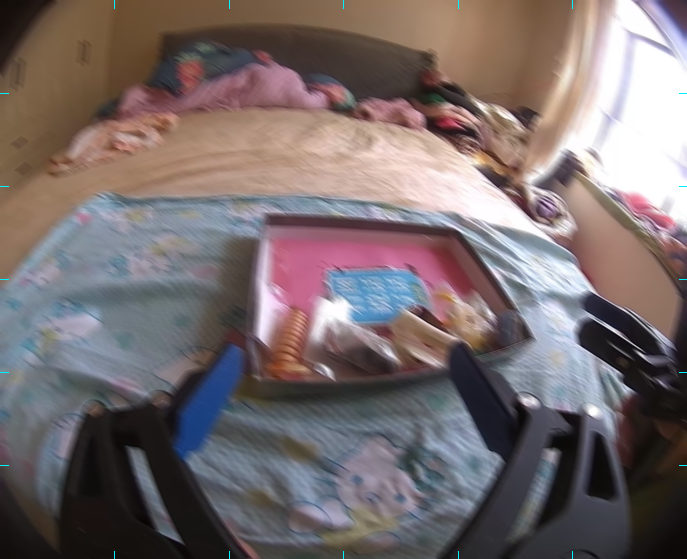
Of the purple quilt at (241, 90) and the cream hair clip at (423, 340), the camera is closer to the cream hair clip.
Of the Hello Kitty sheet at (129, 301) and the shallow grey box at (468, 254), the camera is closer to the Hello Kitty sheet.
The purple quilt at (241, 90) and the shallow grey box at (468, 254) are 1343 millimeters apart.
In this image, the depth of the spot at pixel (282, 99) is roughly 1138 millimeters.
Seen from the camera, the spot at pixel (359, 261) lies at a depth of 348 millimeters.
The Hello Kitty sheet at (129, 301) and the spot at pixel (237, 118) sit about 999 millimeters from each other.
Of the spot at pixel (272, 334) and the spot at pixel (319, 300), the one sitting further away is the spot at pixel (319, 300).
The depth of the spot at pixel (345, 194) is 490 millimeters.
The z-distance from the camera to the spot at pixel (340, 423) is 190 millimeters.
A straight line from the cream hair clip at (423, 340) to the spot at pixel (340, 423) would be 102 millimeters long.
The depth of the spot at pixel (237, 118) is 917 millimeters.
